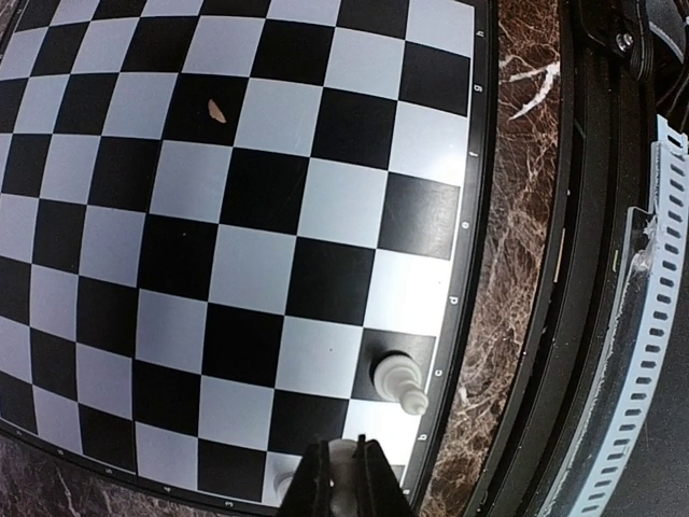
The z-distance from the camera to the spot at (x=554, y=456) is 17 cm.
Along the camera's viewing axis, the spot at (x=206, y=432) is 14 cm out.
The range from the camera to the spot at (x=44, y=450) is 14 cm.
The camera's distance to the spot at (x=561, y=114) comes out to 17 cm.
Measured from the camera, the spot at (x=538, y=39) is 16 cm away.
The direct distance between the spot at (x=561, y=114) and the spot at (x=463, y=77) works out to 7 cm.
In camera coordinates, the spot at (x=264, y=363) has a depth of 14 cm.
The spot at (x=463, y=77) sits 15 cm from the camera.
